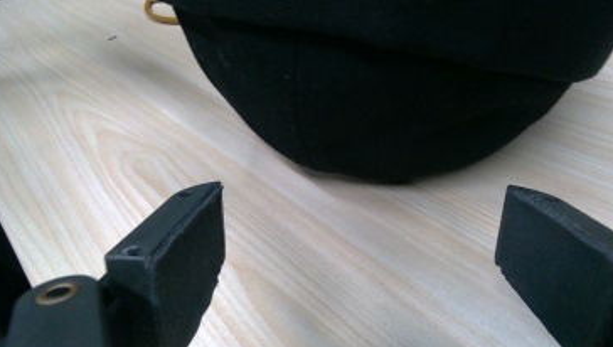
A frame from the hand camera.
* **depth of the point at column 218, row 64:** 5.8 inches
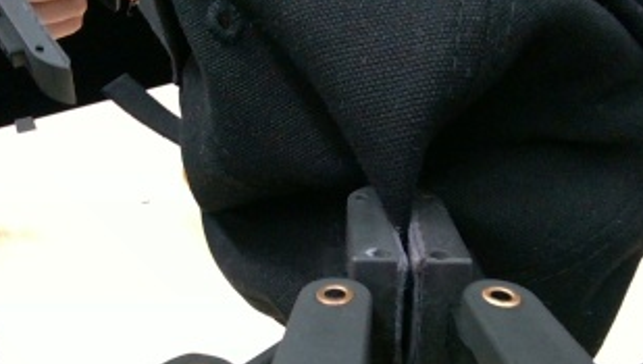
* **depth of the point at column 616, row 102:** 3.7 inches
